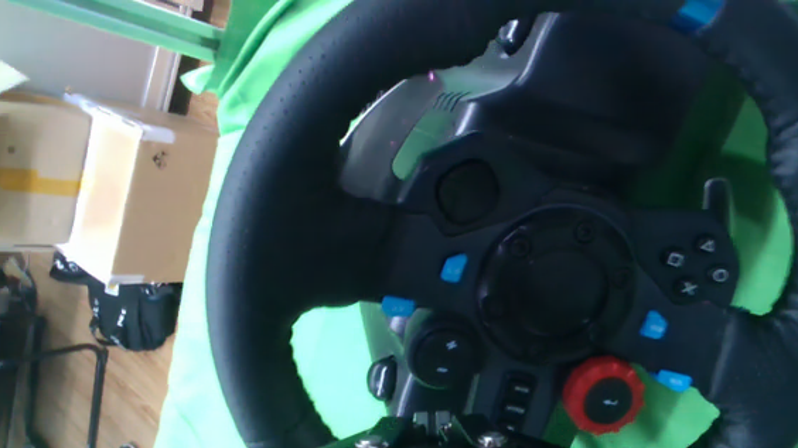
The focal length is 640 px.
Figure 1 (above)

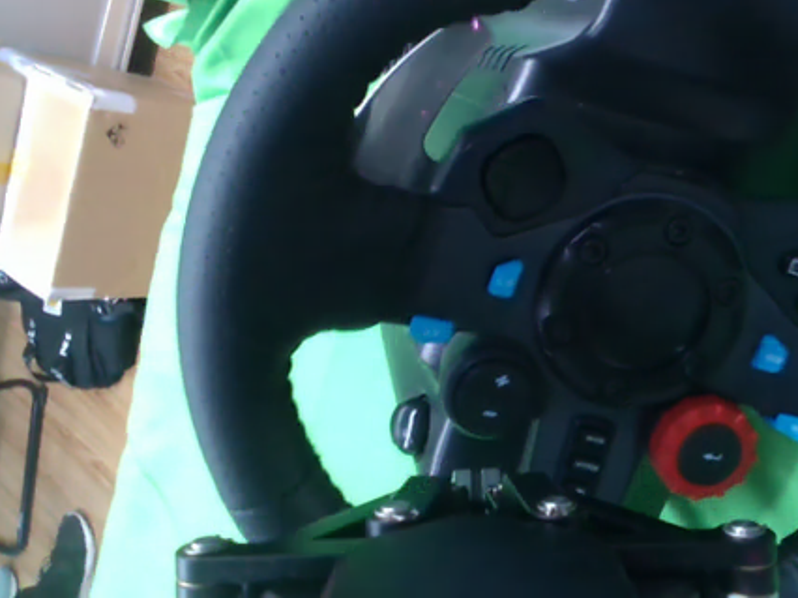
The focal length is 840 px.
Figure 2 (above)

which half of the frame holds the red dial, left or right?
right

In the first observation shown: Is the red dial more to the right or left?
right

